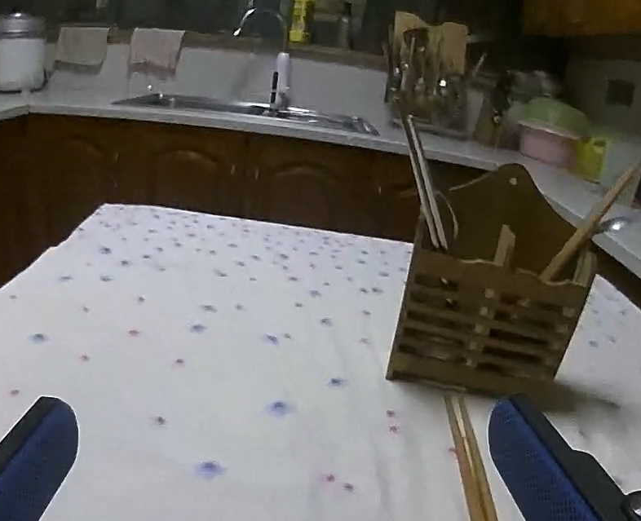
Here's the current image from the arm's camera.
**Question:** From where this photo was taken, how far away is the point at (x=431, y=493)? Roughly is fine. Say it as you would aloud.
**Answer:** two hundred eighty-five millimetres

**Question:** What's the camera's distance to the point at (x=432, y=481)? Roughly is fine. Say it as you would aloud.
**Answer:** two hundred ninety-seven millimetres

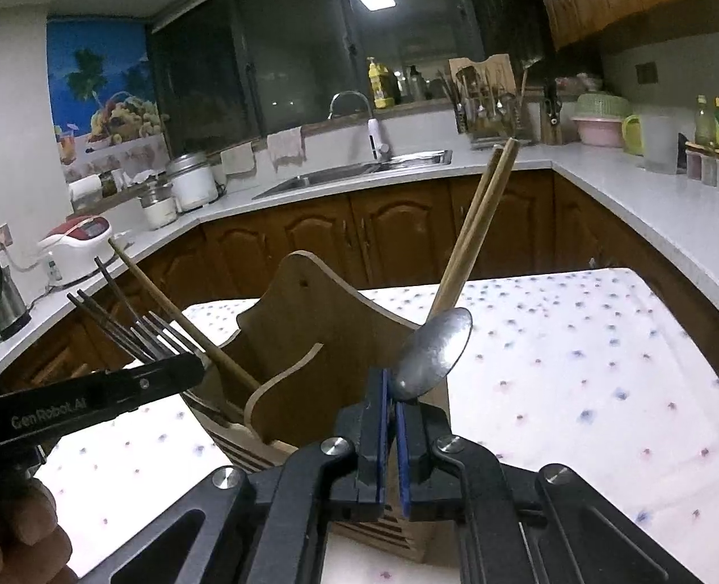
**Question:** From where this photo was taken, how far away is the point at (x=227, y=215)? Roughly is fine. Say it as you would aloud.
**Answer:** one thousand three hundred forty-three millimetres

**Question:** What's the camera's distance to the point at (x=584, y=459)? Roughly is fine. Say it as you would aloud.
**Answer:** one hundred ninety-seven millimetres

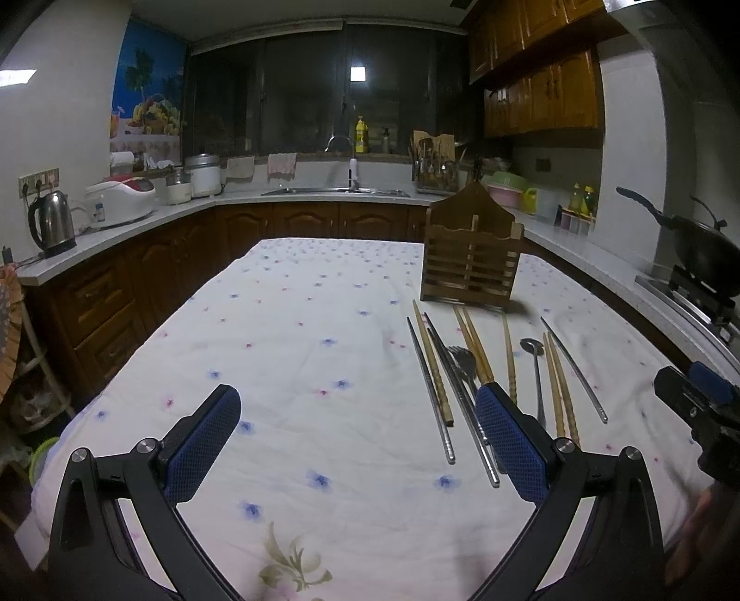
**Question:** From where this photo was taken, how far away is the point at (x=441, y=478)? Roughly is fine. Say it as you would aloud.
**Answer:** one hundred sixty-seven millimetres

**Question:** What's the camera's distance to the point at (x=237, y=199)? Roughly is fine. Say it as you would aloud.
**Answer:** one thousand three hundred sixty millimetres

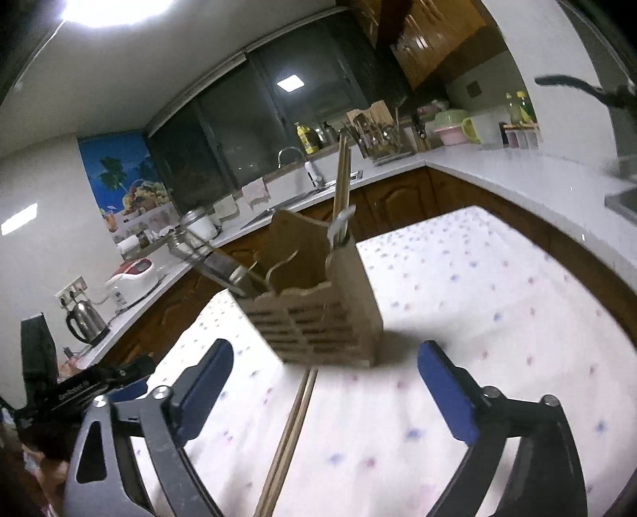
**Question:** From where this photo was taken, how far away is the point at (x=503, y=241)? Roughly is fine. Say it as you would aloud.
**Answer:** three hundred twenty-one millimetres

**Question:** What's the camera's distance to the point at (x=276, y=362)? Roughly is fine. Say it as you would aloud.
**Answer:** three hundred thirty millimetres

